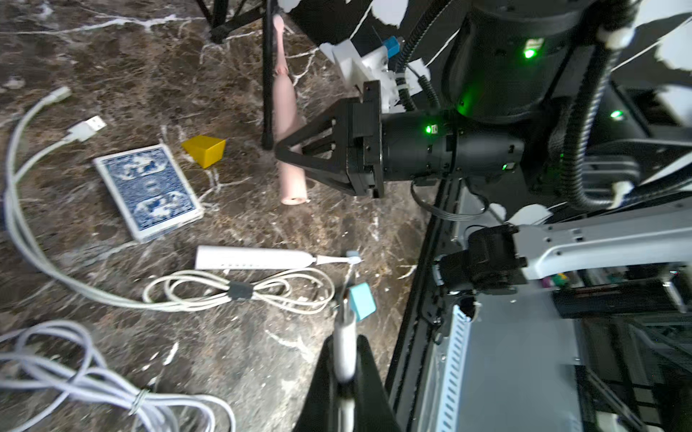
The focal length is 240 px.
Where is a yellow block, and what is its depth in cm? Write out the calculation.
Pixel: (205, 147)
Opposite edges: (193, 158), (215, 138)
Size in pixels = √((215 - 193)² + (158 - 138)²) = 30 px
Actual size ≈ 3.8 cm
Distance = focal length · actual size / size in pixels = 240 · 3.8 / 30 = 30.4 cm
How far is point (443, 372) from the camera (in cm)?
38.8
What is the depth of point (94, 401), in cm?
19.8
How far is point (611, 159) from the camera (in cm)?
15.4
